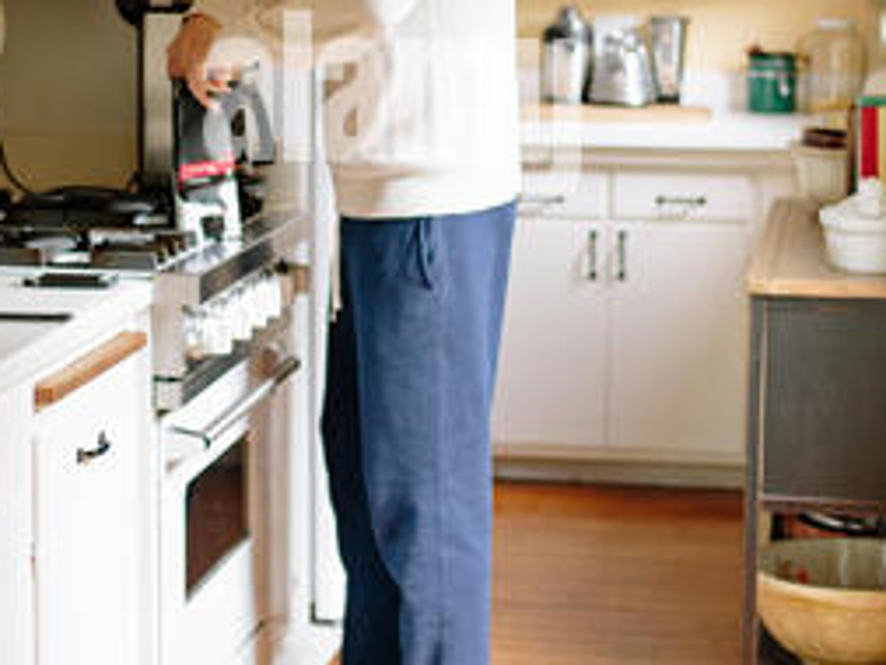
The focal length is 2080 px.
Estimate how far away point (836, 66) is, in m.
5.281
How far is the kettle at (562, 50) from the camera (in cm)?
530.1
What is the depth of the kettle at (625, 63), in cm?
525.2
